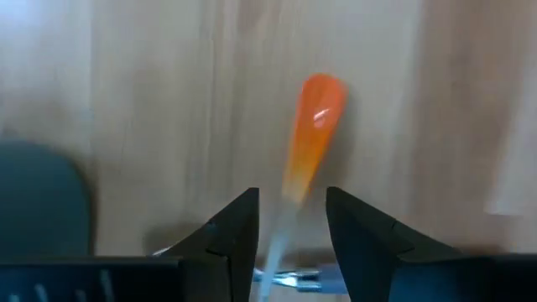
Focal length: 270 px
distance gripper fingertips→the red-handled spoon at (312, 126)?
3.1 centimeters

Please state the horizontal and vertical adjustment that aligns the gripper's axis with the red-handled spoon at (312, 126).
0.7 centimeters right; 2.8 centimeters up

